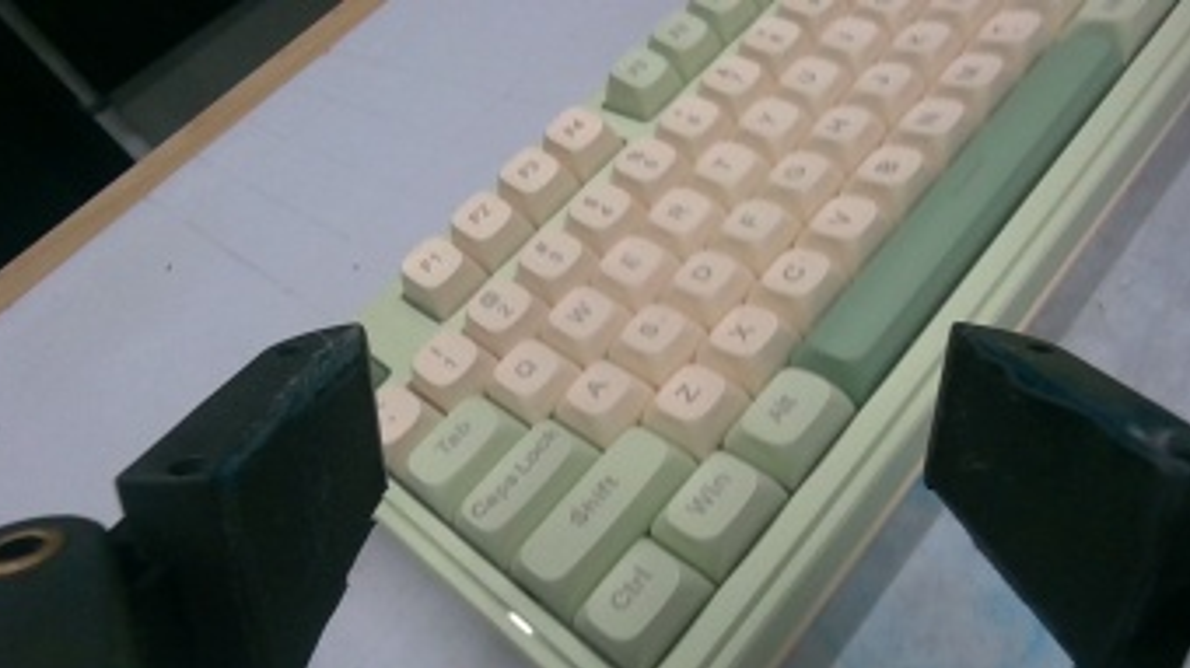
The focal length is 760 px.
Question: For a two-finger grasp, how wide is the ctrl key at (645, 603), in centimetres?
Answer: Something like 2.1 cm.

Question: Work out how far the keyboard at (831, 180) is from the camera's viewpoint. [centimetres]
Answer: Estimated at 18.4 cm.

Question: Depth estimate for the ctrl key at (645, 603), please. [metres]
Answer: Close to 0.137 m.

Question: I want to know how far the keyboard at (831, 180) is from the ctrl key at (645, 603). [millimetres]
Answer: approx 113 mm

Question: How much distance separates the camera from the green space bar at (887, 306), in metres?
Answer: About 0.158 m from the camera.

